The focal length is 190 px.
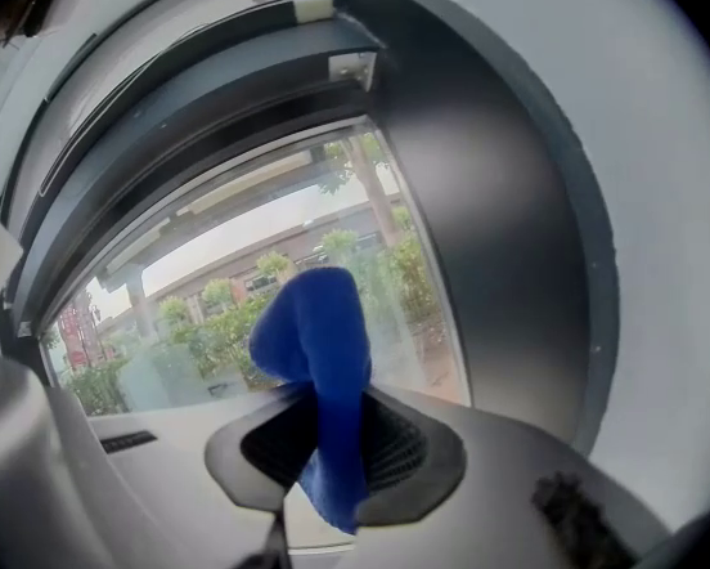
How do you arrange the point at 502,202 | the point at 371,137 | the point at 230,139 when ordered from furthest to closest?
the point at 371,137
the point at 230,139
the point at 502,202

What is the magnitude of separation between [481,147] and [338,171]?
0.15 m

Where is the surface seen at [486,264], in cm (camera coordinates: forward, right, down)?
(11.7, 8.8, -1.3)

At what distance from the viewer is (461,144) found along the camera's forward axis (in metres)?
0.10

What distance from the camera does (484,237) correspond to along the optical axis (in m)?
0.11

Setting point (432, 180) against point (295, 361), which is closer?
point (295, 361)

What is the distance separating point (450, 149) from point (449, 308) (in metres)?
0.13

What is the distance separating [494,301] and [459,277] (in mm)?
34

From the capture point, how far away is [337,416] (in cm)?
8.3

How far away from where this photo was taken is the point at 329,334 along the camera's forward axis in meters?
0.09

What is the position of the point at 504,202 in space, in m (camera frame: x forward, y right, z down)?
(0.090, 0.084, -0.045)

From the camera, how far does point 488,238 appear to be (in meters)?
0.11

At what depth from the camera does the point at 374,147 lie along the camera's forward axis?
6.90 inches

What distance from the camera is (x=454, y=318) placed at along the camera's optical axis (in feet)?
0.55

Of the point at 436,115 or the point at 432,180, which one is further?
the point at 432,180

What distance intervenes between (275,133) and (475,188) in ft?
0.57

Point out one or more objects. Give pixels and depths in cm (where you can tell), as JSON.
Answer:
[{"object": "cloth", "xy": [319, 355], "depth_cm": 8.7}, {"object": "window glass", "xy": [211, 303]}]

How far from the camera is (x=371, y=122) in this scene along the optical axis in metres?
0.16
